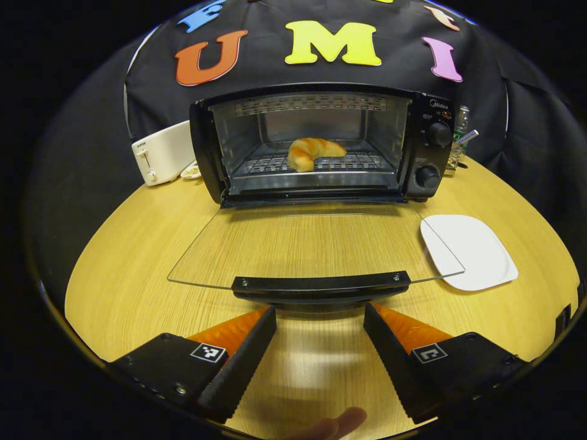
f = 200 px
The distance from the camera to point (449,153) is 17.5 centimetres.
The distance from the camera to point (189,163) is 47.0 centimetres.
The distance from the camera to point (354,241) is 20.7 centimetres.
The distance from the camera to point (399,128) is 18.8 centimetres.
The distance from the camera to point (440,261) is 15.6 centimetres.
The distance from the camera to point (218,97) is 16.5 centimetres.
